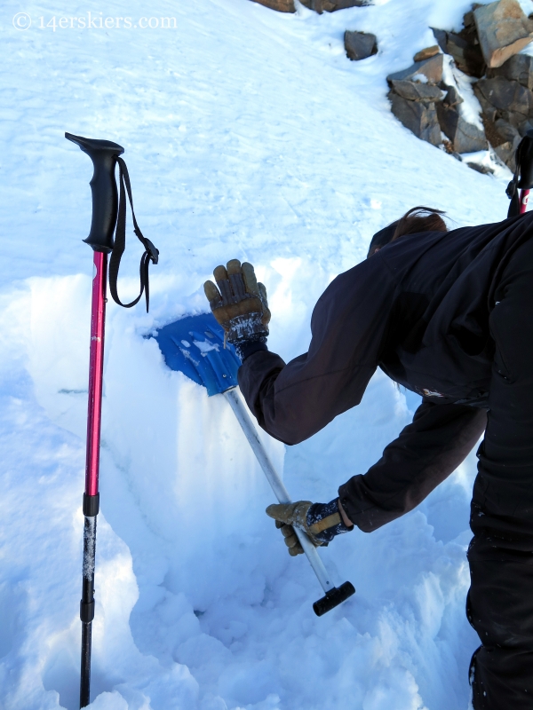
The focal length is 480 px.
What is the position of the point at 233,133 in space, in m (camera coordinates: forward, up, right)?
(4.01, 1.83, -0.28)

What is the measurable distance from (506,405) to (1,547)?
1.11m

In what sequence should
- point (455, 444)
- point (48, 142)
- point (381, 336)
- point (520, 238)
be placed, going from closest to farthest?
1. point (520, 238)
2. point (381, 336)
3. point (455, 444)
4. point (48, 142)

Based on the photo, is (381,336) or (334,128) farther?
(334,128)

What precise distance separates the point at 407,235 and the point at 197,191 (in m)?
2.10

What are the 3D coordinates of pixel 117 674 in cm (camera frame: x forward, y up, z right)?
(110, -73, -34)

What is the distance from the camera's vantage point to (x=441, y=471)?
1.51 meters

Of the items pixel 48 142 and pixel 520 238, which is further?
pixel 48 142

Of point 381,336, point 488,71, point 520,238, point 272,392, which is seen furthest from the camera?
point 488,71

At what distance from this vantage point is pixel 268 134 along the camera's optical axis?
14.3ft

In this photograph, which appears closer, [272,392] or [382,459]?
[272,392]

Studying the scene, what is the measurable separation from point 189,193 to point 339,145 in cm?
270

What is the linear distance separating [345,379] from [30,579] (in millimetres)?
835

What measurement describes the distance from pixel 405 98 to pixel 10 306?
785 centimetres

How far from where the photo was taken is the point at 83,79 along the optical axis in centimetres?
361

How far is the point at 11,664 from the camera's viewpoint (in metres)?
0.98

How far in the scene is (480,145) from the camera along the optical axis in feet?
26.3

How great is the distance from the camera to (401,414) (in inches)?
83.2

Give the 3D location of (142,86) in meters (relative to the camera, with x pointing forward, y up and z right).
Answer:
(3.96, 2.20, -1.01)

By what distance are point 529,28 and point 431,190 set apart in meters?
5.81

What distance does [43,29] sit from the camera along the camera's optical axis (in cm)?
402

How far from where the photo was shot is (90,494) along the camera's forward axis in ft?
3.83

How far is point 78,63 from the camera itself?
3801 mm
